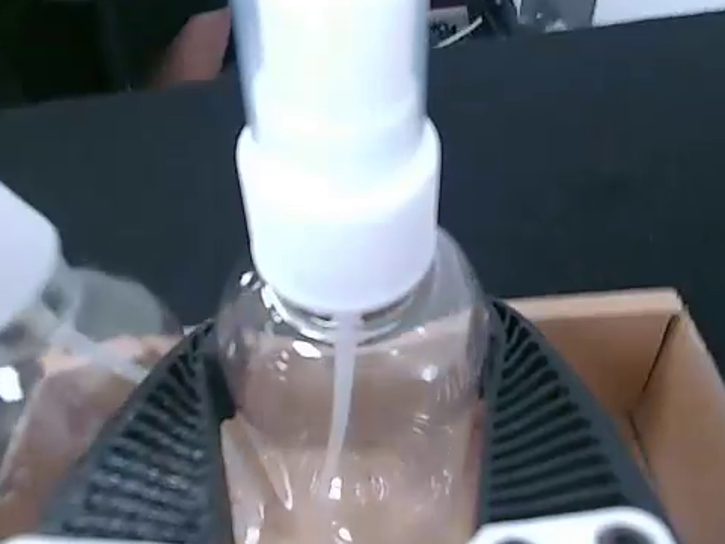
Weighing the surface at (64, 433) against the surface at (457, 154) for camera distance, the nearer is the surface at (64, 433).
By my estimate, the surface at (662, 436) is 18.0 cm from the camera.
The surface at (520, 155) sits 27.4 cm from the camera.
The depth of the surface at (36, 152) is 30.6 cm.
